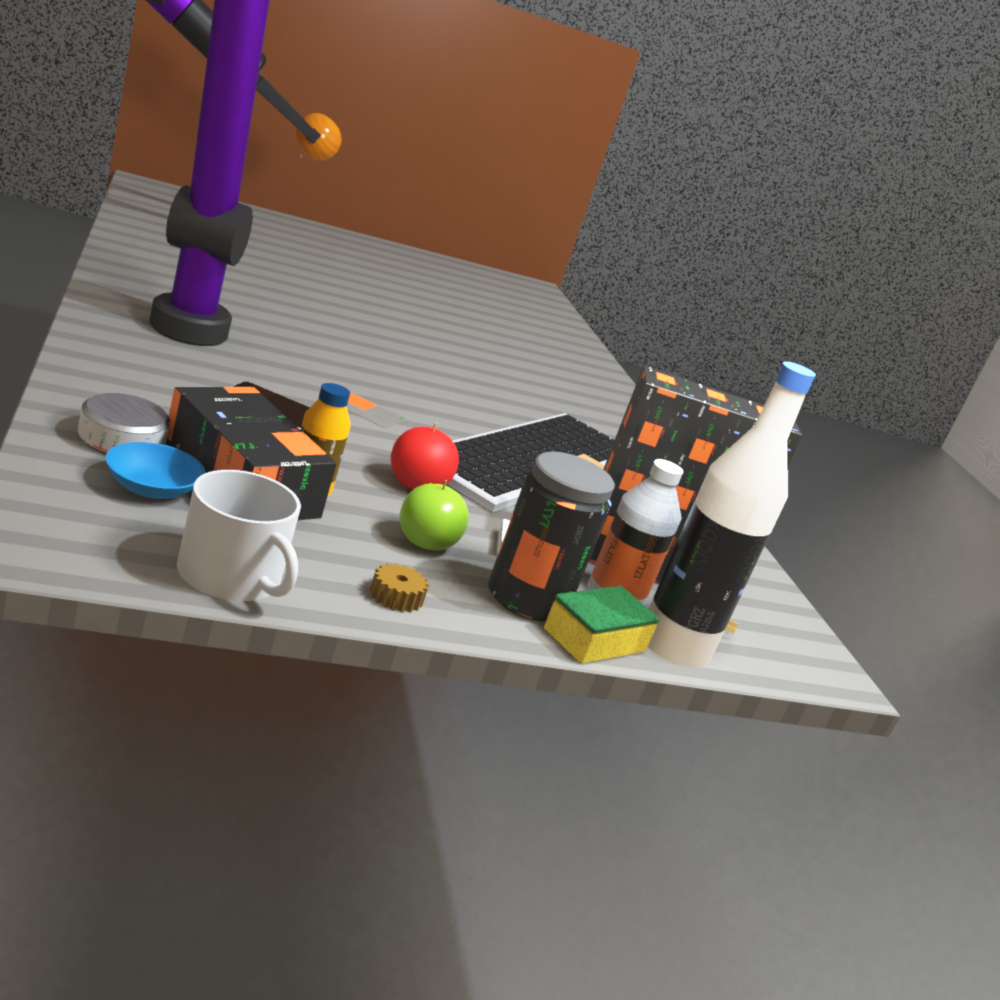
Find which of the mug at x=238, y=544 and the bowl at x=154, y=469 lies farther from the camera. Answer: The bowl.
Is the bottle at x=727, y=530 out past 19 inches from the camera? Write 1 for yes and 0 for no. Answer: 1
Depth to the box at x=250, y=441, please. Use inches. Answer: Roughly 42.2 inches.
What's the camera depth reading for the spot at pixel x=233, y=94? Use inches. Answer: Roughly 50.1 inches.
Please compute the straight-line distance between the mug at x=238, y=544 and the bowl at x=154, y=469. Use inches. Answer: Roughly 8.7 inches.
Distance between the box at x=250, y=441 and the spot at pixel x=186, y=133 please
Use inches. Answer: Roughly 47.5 inches.
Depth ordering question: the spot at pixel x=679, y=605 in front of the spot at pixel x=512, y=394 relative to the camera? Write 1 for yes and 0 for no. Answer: 1
